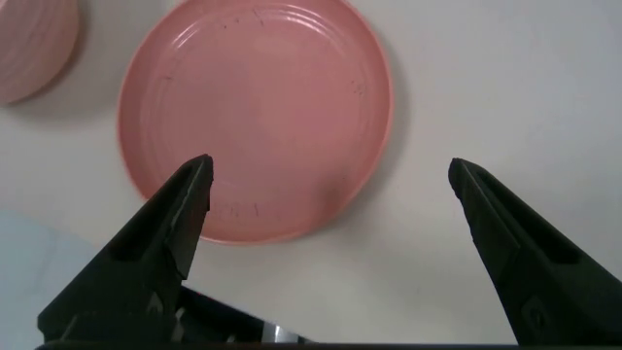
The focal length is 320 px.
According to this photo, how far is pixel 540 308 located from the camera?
7.5 centimetres

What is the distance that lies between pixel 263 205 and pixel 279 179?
0.067 ft

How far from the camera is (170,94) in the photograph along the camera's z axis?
236mm

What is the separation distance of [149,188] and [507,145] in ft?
0.79

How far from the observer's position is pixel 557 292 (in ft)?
0.23

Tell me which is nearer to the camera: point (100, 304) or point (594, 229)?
point (100, 304)

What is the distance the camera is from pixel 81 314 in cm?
5.9

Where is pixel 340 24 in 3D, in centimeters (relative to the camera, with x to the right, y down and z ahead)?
(2.3, -10.8, 22.7)

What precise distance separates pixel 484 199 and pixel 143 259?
9.7 centimetres

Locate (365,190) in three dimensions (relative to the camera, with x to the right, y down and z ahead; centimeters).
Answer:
(3.7, 1.0, 20.8)

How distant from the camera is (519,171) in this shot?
20.4 cm

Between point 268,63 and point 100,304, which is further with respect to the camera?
point 268,63

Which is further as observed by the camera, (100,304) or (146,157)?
(146,157)

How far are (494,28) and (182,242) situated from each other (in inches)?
10.03

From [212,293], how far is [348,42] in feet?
0.63

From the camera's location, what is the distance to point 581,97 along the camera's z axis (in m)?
0.21

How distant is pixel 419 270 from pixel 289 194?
9.5cm

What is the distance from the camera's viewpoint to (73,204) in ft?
0.73

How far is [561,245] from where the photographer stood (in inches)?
3.14

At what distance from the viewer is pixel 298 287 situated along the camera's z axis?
0.20 meters

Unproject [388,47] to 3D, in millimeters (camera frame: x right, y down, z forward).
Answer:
(58, -94, 231)
